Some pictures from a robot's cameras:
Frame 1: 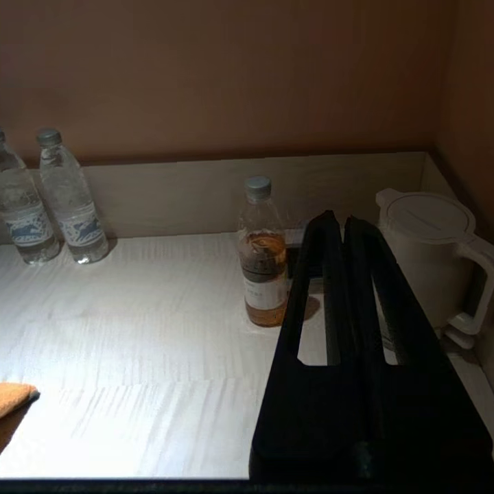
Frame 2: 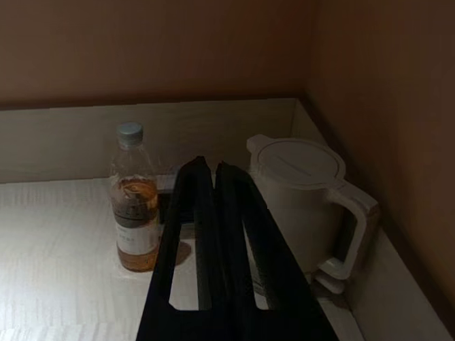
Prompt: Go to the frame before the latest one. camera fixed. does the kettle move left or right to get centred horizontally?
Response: Left

